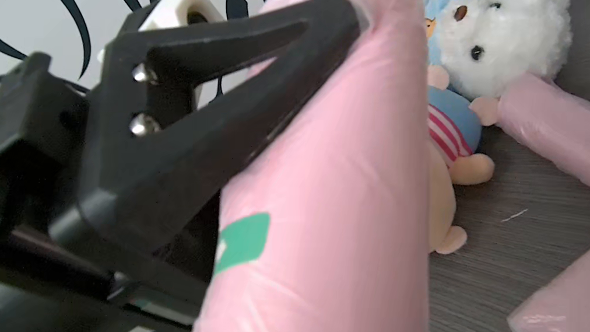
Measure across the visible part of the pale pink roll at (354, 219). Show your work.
Actual span ≈ 4.9 cm
Opposite edges: (221, 219), (427, 219)
Span in pixels = 427 − 221 = 206 px
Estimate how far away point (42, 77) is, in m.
0.116
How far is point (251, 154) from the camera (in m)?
0.099
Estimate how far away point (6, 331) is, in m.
0.115
